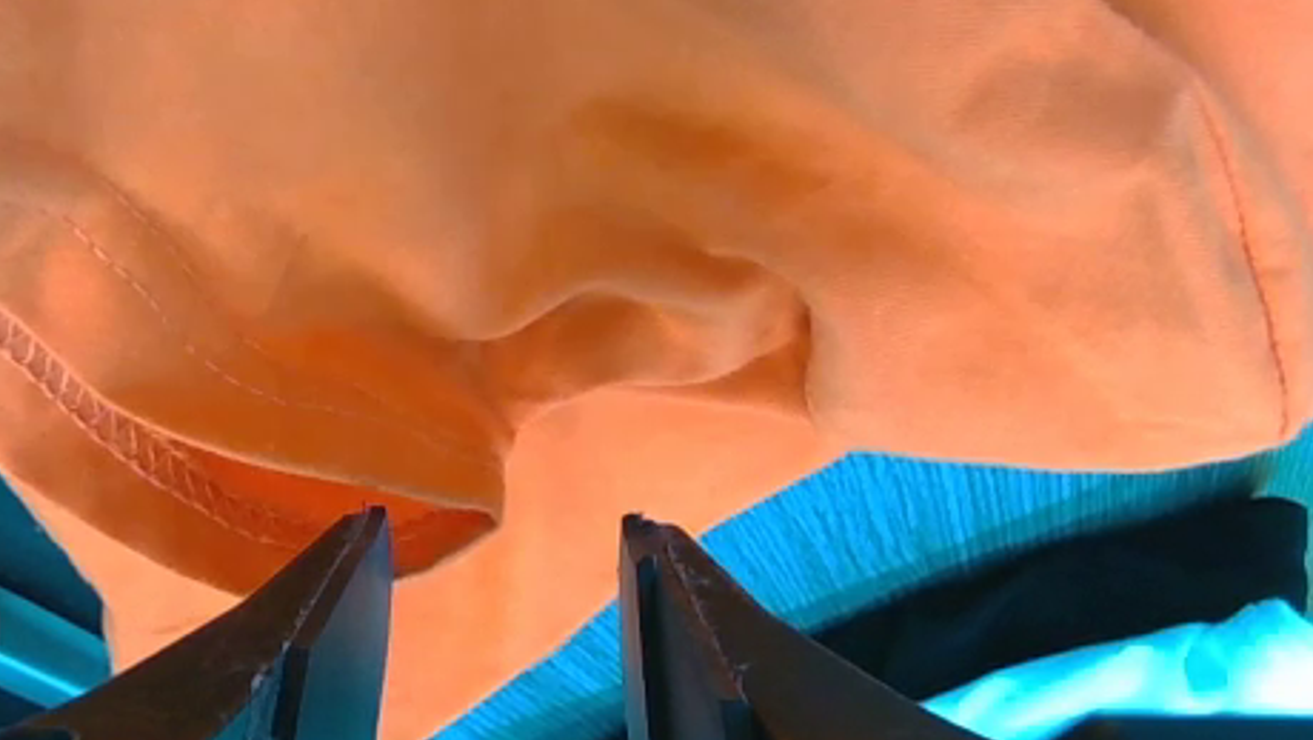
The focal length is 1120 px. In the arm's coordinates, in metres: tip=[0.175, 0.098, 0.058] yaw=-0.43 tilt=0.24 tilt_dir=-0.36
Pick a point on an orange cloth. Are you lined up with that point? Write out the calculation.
Orange cloth: at (578, 121)
Where the gripper would land: (479, 431)
Gap right in the picture ~ 0.017 m
Gap up in the picture ~ 0.042 m
Picture right, in the arm's axes = (cos(yaw), sin(yaw)) = (cos(-0.43), sin(-0.43)) = (0.909, -0.417)
Picture up, in the arm's axes = (-sin(yaw), cos(yaw)) = (0.417, 0.909)
Move = gap right * picture right + gap up * picture up = 0.017 * (0.909, -0.417) + 0.042 * (0.417, 0.909) = (0.033, 0.031) m
New position = tip + move = (0.175, 0.098) + (0.033, 0.031) = (0.208, 0.129) m
Distance to move = sqrt(0.033**2 + 0.031**2) = 0.045 m
Lined up (within 0.02 m)? 0.045 >= 0.02, so no
